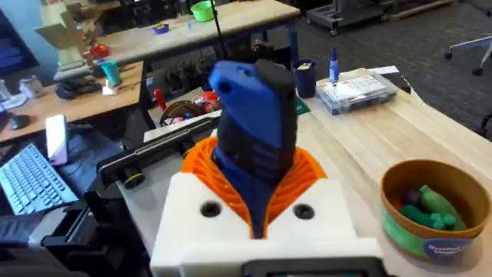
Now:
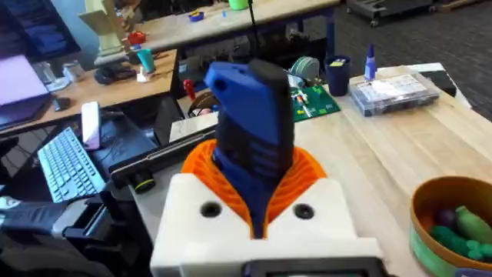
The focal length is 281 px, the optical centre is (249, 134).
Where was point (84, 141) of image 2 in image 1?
[50, 156]
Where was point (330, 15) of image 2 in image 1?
[293, 26]
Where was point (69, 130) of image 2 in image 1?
[32, 147]
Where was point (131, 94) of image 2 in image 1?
[98, 107]
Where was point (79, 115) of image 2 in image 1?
[43, 130]
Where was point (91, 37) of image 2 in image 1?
[49, 51]
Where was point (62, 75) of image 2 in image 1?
[19, 91]
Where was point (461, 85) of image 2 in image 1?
[414, 85]
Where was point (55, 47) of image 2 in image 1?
[10, 62]
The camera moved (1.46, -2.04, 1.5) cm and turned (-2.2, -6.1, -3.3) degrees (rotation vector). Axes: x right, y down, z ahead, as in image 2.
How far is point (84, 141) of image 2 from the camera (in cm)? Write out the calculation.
Match in image 1: (50, 156)
Lens distortion: small
With the camera's turn undone = (50, 156) rotated by (2.2, 6.1, 3.3) degrees = (92, 134)
Shift in x = 92 - 84 = 8 px, too small to triangulate
Depth: about 88.1 cm
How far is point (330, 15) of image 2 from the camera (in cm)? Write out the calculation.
Match in image 1: (293, 26)
Lens distortion: small
With the camera's turn undone = (293, 26) rotated by (2.2, 6.1, 3.3) degrees = (332, 14)
Shift in x = 332 - 330 = 2 px, too small to triangulate
Depth: about 213.1 cm
